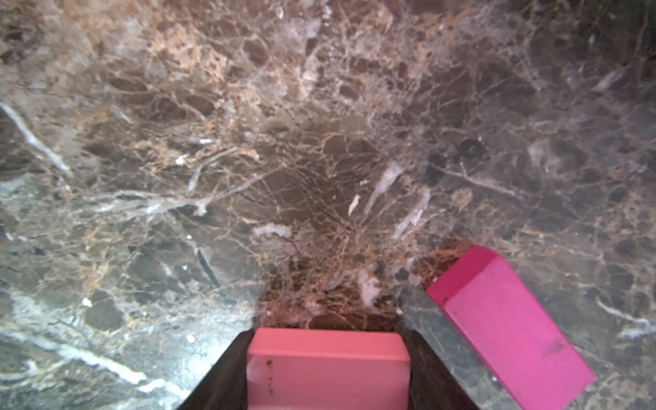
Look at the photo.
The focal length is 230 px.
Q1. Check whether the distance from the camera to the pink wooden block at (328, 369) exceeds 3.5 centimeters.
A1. Yep.

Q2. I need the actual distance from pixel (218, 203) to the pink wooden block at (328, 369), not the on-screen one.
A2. 7.4 centimeters.

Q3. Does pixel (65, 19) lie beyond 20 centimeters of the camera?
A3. Nope.

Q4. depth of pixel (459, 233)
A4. 9.8 centimeters.

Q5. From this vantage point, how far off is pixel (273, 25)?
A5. 9.1 centimeters.

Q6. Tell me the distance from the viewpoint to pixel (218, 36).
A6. 9.1 centimeters.

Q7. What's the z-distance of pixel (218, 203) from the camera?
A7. 9.6 centimeters.

